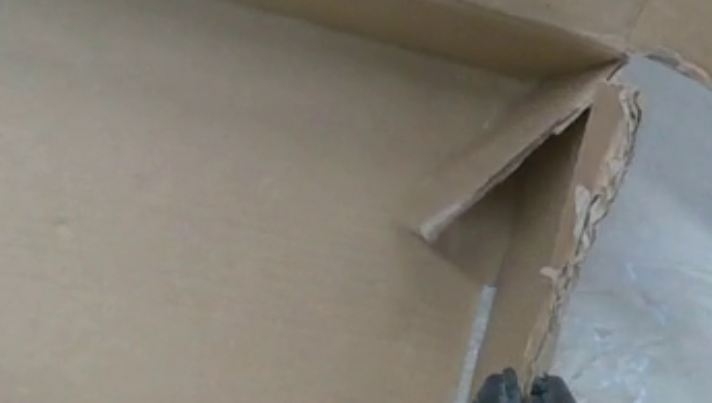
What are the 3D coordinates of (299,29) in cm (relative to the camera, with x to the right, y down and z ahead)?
(-1.4, -4.7, 25.5)

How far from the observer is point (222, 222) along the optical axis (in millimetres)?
260

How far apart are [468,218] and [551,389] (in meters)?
0.14

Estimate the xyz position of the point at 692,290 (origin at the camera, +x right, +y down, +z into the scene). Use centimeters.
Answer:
(11.2, 3.0, 28.5)

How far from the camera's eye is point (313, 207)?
260 mm

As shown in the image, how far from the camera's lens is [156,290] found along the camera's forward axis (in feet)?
0.86

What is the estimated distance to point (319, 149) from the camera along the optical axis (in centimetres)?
25.9

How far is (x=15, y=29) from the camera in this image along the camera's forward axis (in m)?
0.26

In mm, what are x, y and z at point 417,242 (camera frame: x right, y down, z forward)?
(18, 12, 261)

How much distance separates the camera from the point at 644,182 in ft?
0.93

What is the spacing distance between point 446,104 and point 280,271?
6.6 centimetres

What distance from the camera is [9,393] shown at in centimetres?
26.0

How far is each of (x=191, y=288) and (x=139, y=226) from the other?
0.85 inches

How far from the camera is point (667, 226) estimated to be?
283 mm

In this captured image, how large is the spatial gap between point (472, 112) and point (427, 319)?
0.201ft

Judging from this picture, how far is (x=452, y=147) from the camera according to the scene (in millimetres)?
258

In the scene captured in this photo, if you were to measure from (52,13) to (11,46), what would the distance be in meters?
0.01

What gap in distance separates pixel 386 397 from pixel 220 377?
0.05 meters
